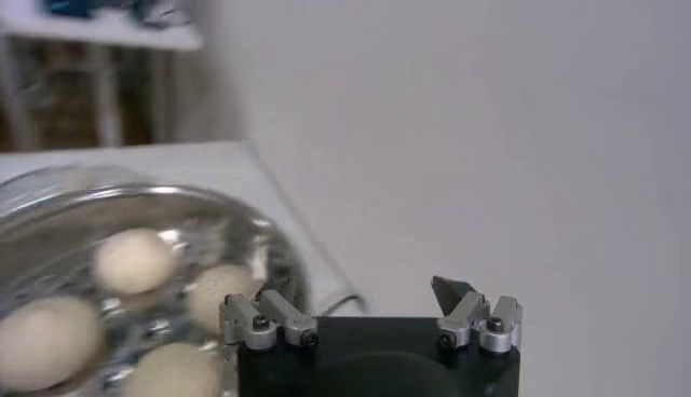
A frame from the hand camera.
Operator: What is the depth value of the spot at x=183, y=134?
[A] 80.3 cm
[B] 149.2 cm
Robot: B
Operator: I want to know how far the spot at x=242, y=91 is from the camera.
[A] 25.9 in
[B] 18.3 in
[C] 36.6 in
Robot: C
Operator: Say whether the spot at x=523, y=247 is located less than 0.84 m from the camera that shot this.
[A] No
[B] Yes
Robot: B
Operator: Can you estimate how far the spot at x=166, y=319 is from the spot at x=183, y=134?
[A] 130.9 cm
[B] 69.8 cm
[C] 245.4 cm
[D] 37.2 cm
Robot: A
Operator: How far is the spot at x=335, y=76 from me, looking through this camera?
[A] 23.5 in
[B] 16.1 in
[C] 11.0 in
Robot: A
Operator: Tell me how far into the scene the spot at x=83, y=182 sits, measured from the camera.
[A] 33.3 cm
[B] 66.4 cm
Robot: B
